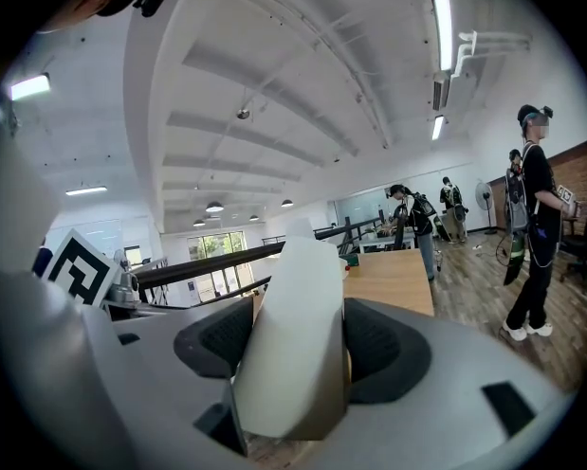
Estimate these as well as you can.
Range to the carton located at (298,323) in m? about 0.08 meters
Farther one, pixel (259,356) or pixel (293,290)? pixel (293,290)
Out of pixel (268,166) and pixel (308,106), which one is the farther away? pixel (268,166)
From where this photo was taken, how far away is pixel (190,140) in m? about 2.75 meters
For this photo, is pixel (284,213) or pixel (376,256) closer to the camera? pixel (376,256)
what's the real distance pixel (293,290) to pixel (268,166)
[m] about 5.57 meters
